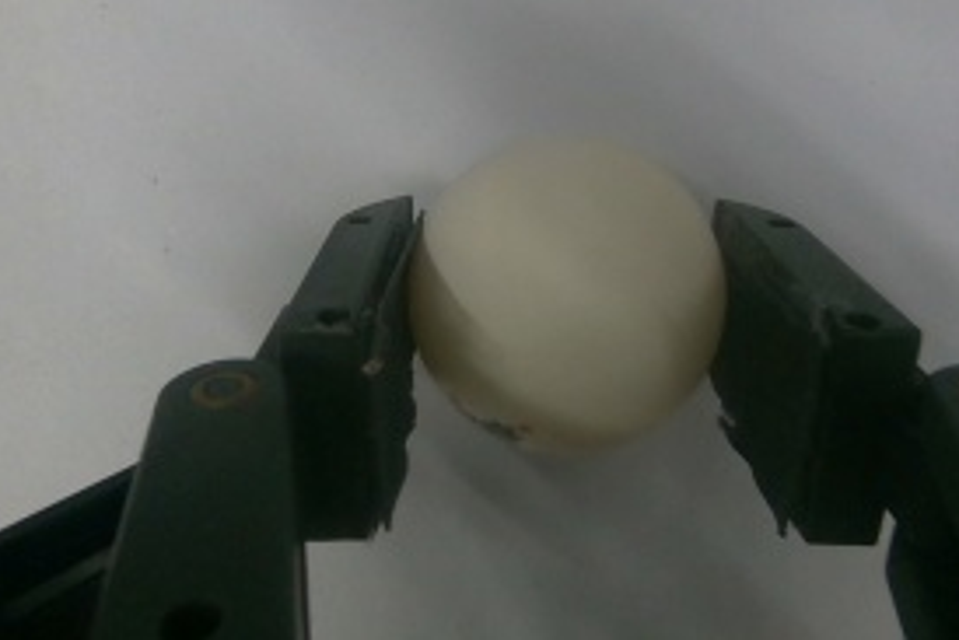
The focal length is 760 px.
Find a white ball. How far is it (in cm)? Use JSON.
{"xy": [565, 271], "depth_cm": 8.3}
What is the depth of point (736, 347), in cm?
9.0
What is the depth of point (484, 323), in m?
0.082
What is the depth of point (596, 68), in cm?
12.3
